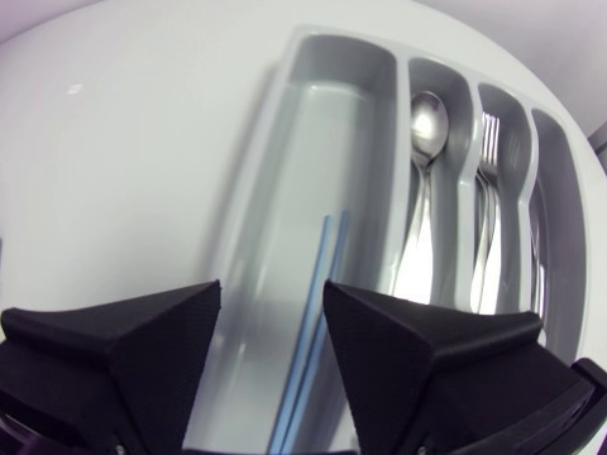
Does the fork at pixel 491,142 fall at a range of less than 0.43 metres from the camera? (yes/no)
Yes.

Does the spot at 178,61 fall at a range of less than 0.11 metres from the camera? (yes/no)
No.

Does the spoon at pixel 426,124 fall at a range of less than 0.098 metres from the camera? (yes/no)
No.

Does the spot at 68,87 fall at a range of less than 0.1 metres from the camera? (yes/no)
No.

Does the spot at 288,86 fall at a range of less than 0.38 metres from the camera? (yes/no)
Yes.

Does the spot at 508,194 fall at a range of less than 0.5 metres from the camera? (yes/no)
Yes.

